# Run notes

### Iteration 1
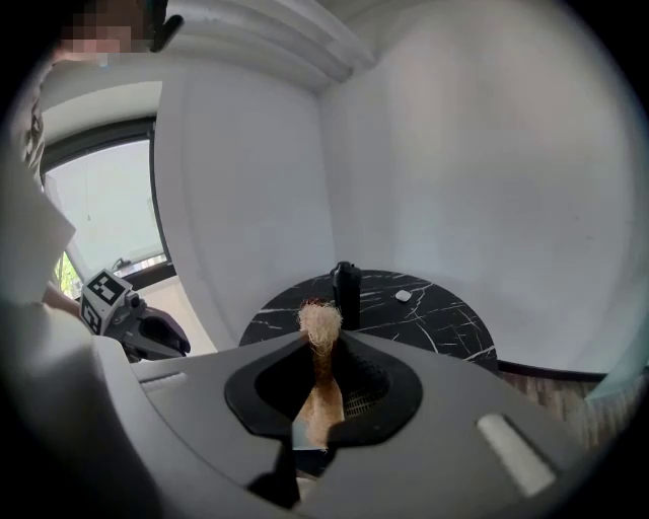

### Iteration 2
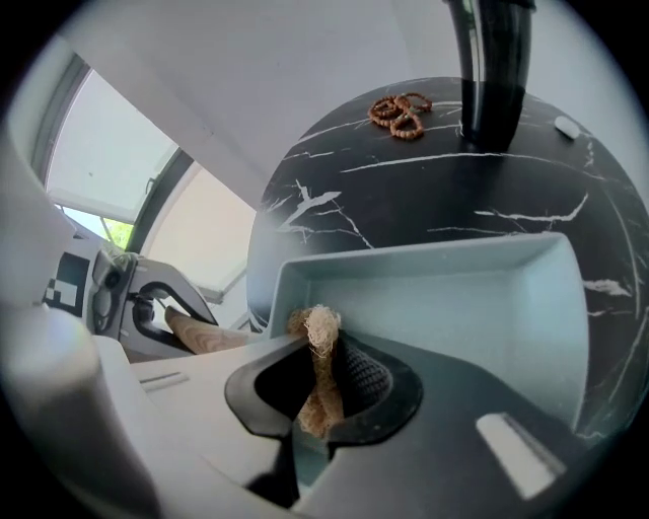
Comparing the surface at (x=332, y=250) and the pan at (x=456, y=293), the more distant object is the surface at (x=332, y=250).
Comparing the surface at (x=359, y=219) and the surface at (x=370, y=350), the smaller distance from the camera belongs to the surface at (x=370, y=350).
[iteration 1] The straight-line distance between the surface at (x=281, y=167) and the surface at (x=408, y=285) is 93.6 centimetres.
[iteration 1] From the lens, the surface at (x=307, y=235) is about 106.3 centimetres away.
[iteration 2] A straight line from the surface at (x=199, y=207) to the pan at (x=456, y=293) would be 107.3 centimetres long.
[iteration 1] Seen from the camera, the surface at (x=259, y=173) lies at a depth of 74.7 centimetres.
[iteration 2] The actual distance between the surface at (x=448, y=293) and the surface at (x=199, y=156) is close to 70.9 centimetres.
